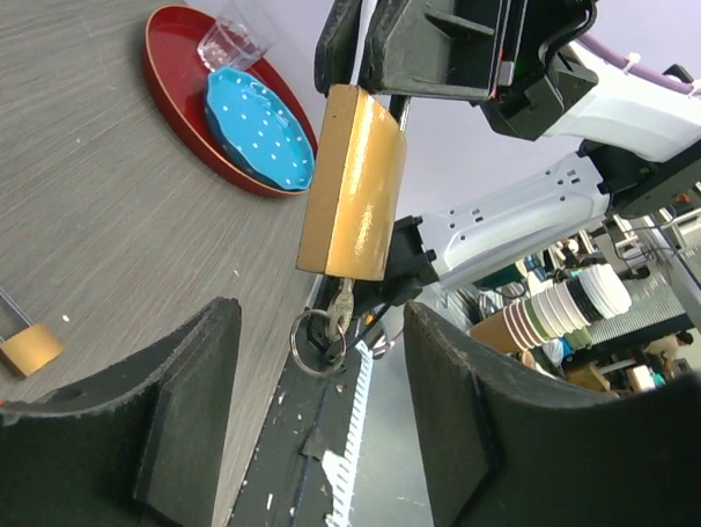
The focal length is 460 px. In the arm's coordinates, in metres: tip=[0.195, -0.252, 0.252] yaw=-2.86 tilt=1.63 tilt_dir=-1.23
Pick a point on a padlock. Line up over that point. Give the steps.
Padlock: pixel (34, 346)
Spot straight below the gripper: (321, 307)
Gap right in the picture ≈ -0.034 m
Gap up in the picture ≈ 0.069 m (as if seen from straight overhead; perspective puts the point's pixel below the landing spot)
Picture right, in the arm's axes = (cos(yaw), sin(yaw)) = (cos(-2.86), sin(-2.86)) = (-0.961, -0.278)
Picture up, in the arm's axes = (-sin(yaw), cos(yaw)) = (0.278, -0.961)
Move = gap right × picture right + gap up × picture up = -0.034 × (-0.961, -0.278) + 0.069 × (0.278, -0.961) = (0.052, -0.057) m
Target = tip + move = (0.195, -0.252) + (0.052, -0.057) = (0.247, -0.309) m
Length of the move = √(0.052² + (-0.057)²) = 0.077 m
Already lined up (within 0.02 m)? 0.077 ≥ 0.02, so no
